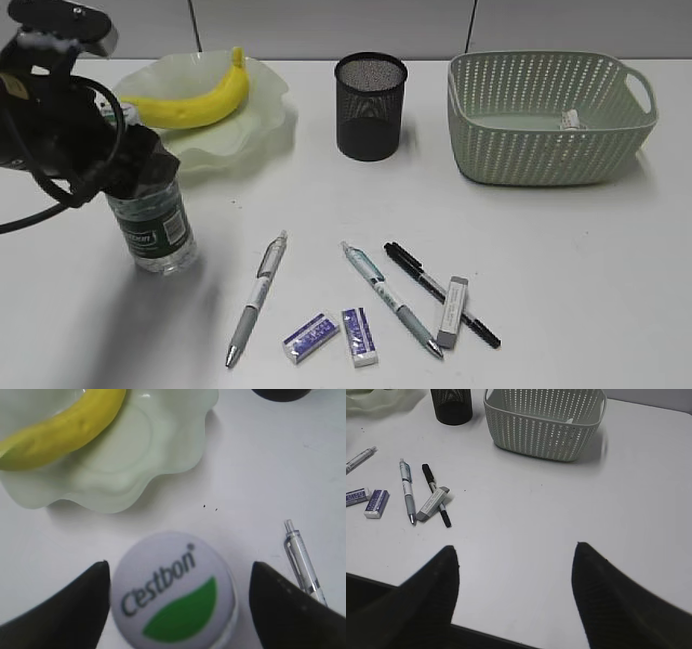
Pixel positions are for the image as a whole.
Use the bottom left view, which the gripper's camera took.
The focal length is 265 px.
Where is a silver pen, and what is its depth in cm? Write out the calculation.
Location: (303, 562)
Opposite edges: (292, 568), (311, 561)
Apparent span = √((311 − 292)² + (568 − 561)²) = 20 px
Actual span ≈ 1.9 cm
Distance = focal length × actual span ÷ apparent span = 265 × 1.9 ÷ 20 = 25.2 cm
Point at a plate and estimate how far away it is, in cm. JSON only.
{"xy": [162, 449], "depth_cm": 27.5}
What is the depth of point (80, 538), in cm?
25.4
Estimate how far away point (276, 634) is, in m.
0.09
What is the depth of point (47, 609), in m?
0.08
